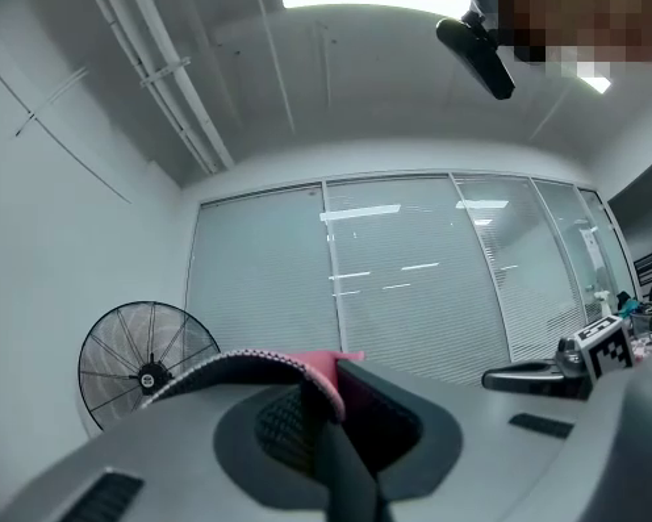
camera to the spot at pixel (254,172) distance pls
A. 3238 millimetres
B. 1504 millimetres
B
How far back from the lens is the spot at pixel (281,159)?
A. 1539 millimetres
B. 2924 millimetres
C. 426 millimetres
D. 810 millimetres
A
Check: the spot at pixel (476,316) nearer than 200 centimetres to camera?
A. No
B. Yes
B
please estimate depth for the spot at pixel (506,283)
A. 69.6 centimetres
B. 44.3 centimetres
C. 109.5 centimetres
C
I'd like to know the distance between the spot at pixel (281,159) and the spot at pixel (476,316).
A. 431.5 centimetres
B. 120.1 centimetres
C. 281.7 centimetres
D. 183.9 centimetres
D
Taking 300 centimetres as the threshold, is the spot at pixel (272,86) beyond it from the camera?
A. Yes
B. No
B
